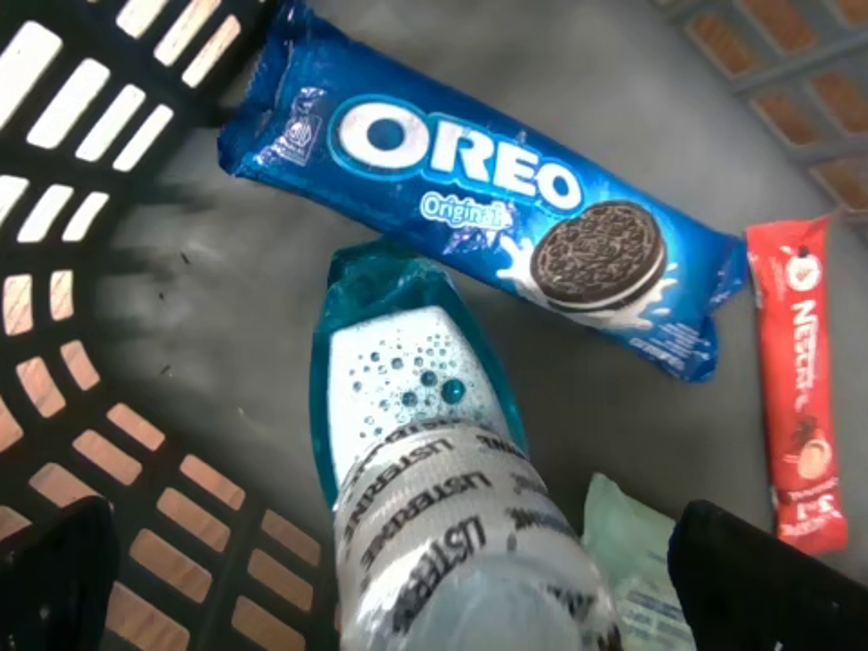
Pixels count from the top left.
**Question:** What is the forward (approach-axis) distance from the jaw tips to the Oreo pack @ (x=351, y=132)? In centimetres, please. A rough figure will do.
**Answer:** Along where the gripper points, the separation between its tips and the Oreo pack @ (x=351, y=132) is 13 cm.

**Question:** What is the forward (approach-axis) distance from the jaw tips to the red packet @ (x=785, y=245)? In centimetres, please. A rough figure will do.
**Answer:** Along where the gripper points, the separation between its tips and the red packet @ (x=785, y=245) is 15 cm.

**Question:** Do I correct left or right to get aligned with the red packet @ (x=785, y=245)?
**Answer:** From the hand's current position, the red packet @ (x=785, y=245) is to the right.

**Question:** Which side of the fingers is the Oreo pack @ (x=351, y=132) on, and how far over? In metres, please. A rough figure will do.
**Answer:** Lining my fingers up with the Oreo pack @ (x=351, y=132) takes a sideways move of 0.01 m to the left.

